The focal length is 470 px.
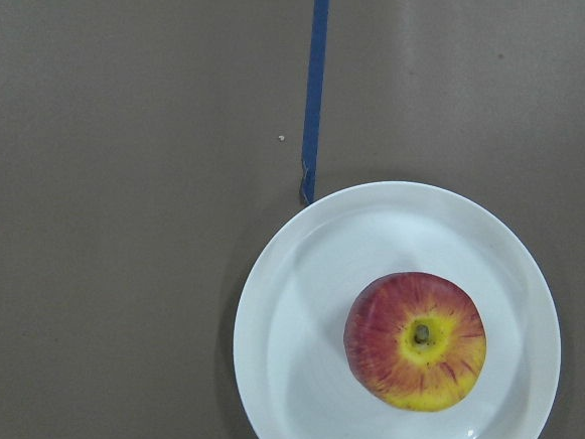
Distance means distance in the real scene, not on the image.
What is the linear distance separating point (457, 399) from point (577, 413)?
108 mm

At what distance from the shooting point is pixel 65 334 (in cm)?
28.5

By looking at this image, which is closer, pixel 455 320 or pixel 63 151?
pixel 455 320

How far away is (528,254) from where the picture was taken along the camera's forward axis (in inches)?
10.58

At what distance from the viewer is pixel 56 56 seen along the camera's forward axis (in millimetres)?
308

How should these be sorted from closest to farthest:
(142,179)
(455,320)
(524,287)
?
(455,320) → (524,287) → (142,179)

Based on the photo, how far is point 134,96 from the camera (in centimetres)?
30.4

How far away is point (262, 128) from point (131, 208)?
97 millimetres

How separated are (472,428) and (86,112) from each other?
30.7 cm

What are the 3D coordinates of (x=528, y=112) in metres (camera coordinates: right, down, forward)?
(0.151, -0.069, 0.299)

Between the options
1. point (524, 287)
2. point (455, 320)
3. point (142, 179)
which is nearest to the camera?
point (455, 320)

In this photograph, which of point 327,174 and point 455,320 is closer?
point 455,320

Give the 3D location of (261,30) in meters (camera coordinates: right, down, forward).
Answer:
(-0.020, -0.124, 0.308)

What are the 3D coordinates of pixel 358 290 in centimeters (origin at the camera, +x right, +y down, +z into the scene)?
(4.0, 4.3, 28.1)

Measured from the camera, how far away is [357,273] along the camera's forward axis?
0.926 ft

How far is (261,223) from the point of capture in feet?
0.959

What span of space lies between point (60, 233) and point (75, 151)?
5.3 cm

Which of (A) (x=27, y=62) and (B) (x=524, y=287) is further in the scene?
(A) (x=27, y=62)

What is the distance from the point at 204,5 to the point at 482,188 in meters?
0.216

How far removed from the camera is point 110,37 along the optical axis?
309 mm

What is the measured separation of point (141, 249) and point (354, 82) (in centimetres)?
17.2

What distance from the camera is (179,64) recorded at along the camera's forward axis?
306 millimetres

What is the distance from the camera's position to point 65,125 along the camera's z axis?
302mm
